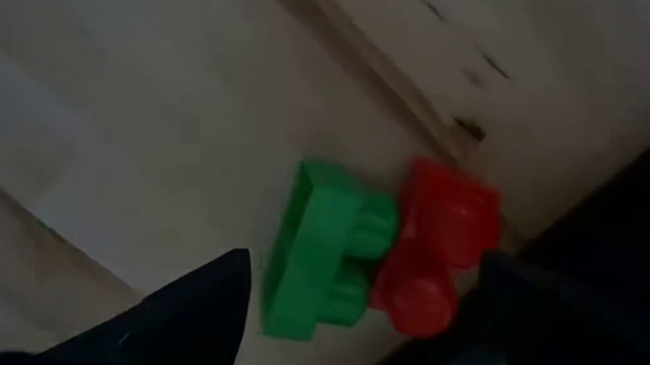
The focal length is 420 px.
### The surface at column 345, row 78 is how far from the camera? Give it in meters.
0.160

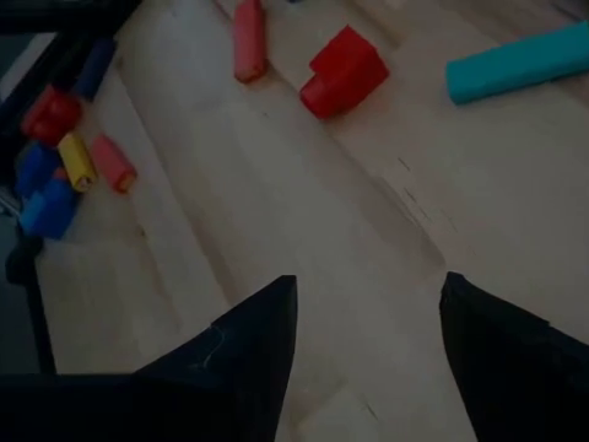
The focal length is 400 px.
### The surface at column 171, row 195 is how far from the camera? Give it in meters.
0.367

